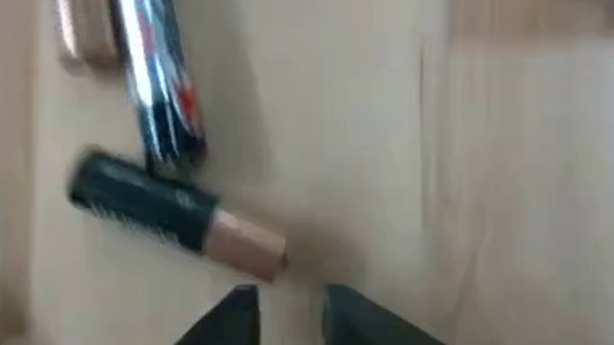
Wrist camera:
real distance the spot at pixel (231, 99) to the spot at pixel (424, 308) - 6.6 centimeters
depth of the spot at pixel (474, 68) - 12.6 centimeters
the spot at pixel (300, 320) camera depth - 11.9 centimeters
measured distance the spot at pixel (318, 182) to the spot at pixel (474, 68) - 4.4 centimeters
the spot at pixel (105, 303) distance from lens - 11.9 centimeters
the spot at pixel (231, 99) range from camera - 12.5 centimeters
